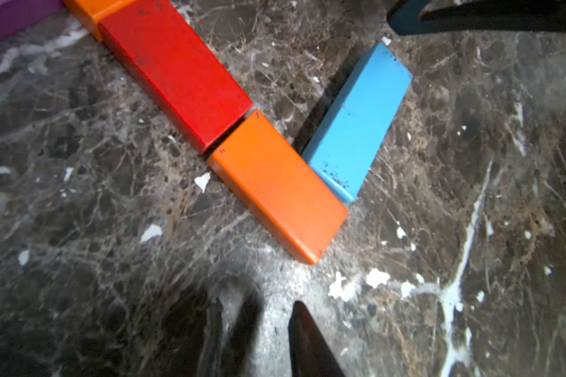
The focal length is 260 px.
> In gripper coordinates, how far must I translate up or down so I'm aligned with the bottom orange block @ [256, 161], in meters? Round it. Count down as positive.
-0.04
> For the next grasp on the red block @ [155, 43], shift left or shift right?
left
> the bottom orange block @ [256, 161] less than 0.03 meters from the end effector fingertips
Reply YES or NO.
NO
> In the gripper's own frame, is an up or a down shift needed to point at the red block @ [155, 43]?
up
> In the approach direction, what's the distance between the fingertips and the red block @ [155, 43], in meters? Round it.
0.05
